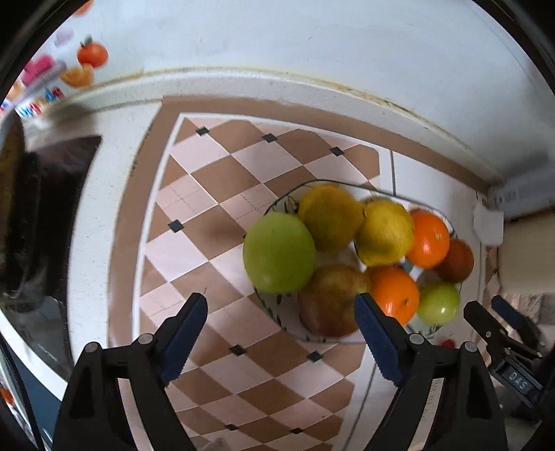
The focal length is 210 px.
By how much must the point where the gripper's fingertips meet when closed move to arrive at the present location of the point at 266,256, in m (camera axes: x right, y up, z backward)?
(-0.009, 0.021, -0.010)

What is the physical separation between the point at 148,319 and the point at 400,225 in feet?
0.876

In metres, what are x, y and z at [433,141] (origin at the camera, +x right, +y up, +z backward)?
(0.235, 0.145, -0.238)

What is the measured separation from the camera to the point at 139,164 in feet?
0.685

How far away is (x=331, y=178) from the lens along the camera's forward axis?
0.764 feet

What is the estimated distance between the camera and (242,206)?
8.54 inches

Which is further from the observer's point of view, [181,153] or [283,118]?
[283,118]

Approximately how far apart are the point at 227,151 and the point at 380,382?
34.3 cm

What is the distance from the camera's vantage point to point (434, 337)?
22.1 cm

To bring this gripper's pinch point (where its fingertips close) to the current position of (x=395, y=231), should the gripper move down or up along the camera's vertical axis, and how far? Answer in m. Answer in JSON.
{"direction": "up", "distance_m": 0.038}

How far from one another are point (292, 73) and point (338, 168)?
0.427 feet

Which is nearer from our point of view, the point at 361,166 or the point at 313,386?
the point at 313,386

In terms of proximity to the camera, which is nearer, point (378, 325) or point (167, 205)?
point (378, 325)

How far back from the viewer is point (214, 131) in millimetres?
226

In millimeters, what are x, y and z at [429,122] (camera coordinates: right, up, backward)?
(217, 164, -217)

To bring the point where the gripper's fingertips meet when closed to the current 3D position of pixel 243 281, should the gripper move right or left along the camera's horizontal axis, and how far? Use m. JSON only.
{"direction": "left", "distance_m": 0.036}

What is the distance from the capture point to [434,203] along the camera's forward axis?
0.249 metres

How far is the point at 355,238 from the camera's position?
184mm

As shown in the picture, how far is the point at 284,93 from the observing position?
0.722 ft

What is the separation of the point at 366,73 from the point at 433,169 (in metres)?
0.186

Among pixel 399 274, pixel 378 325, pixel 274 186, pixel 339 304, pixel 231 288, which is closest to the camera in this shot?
pixel 378 325

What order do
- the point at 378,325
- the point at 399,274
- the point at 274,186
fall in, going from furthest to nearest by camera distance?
the point at 274,186
the point at 399,274
the point at 378,325

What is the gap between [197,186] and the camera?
8.43 inches

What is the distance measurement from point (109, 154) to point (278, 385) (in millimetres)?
360

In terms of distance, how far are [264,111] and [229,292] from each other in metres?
0.218

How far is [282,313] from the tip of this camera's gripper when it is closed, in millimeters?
63

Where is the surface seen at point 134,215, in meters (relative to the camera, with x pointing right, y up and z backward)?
(-0.164, 0.024, -0.201)
